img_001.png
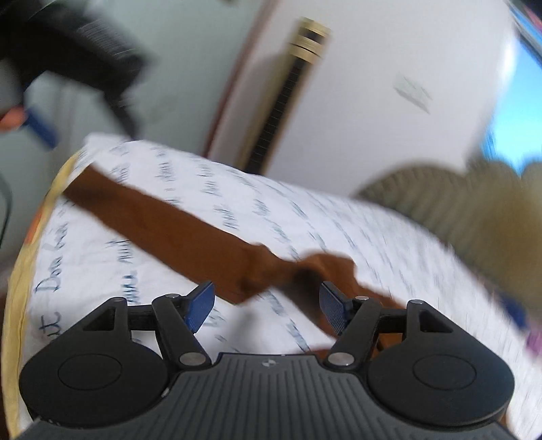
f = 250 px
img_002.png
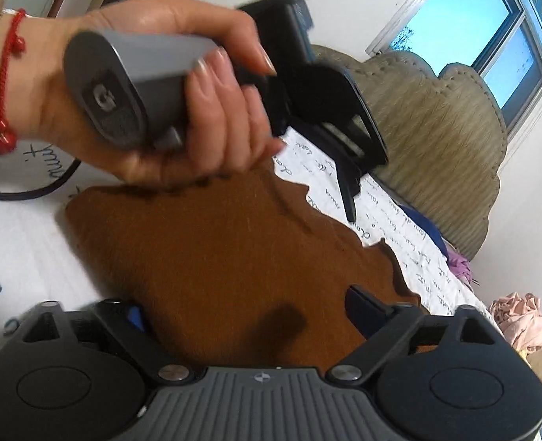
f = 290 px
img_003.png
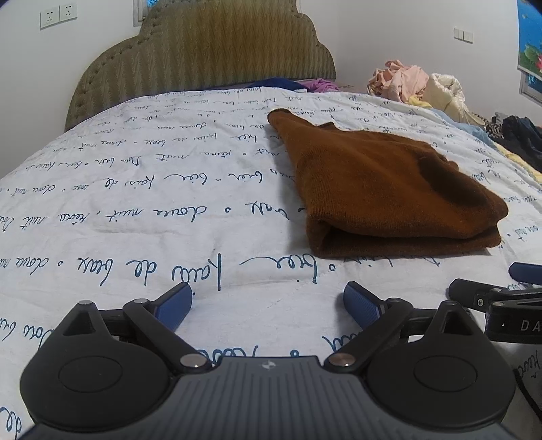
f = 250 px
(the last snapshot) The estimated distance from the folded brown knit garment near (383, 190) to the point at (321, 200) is 2 inches.
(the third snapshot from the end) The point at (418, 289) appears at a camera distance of 15 inches.
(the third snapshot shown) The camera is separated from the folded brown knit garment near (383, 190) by 7 inches.
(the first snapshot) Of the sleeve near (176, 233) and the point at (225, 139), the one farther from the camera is the point at (225, 139).
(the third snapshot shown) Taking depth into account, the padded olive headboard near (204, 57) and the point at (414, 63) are 65 inches apart.
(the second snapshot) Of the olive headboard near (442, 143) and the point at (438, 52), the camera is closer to the point at (438, 52).
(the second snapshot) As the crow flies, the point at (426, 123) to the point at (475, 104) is 14 inches.
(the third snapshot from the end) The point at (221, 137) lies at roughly 45 inches from the camera.
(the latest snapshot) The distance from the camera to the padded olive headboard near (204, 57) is 41 inches.
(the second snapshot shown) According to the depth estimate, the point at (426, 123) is 45 inches from the camera.
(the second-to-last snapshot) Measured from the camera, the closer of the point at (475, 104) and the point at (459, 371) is the point at (459, 371).
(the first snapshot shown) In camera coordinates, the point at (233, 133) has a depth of 44 inches.
